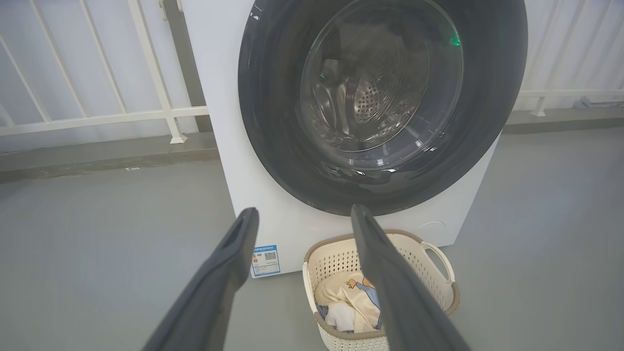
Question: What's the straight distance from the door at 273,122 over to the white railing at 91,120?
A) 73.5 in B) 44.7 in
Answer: B) 44.7 in

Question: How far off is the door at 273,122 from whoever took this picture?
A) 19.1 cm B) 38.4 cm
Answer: B) 38.4 cm

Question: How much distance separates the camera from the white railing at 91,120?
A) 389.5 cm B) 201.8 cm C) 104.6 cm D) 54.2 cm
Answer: C) 104.6 cm

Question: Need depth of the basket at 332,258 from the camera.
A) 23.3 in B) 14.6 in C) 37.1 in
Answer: A) 23.3 in

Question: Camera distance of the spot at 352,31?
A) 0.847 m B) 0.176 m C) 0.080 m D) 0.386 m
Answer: D) 0.386 m

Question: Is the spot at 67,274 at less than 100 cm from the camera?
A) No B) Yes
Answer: B) Yes

